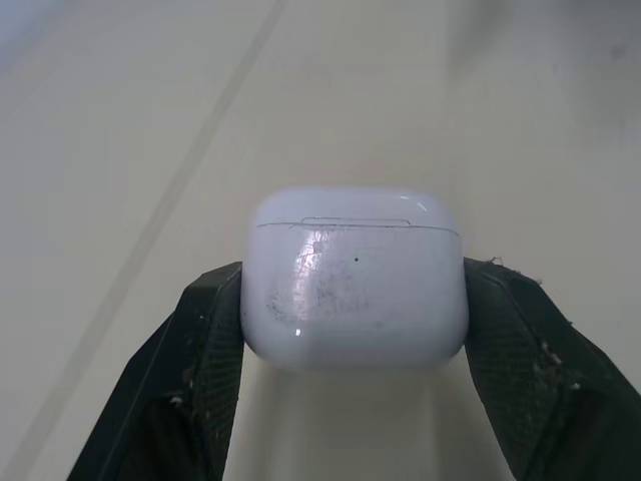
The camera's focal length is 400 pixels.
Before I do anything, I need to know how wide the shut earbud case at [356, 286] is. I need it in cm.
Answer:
4.8
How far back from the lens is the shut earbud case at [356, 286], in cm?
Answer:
7.7
